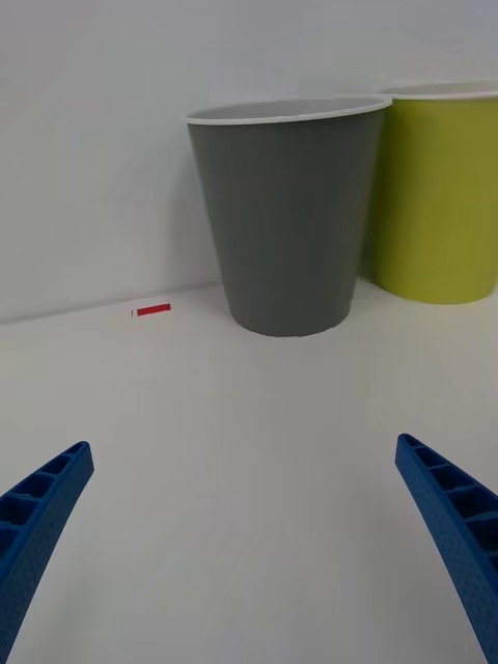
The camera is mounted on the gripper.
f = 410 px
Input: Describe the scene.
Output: Two open-topped, cup-like containers, one dark gray and one yellow-green, stand on a white surface against a white wall. A small red strip lies near the wall to their left. Two blue gripper fingers reach in from the bottom corners.
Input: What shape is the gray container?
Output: Tapered cylinder, wider at the top
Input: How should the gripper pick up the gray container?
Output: Grip it gently around its sides and keep it upright, taking care not to knock the container beside it.
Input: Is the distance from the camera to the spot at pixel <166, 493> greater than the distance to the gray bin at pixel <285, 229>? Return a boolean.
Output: false
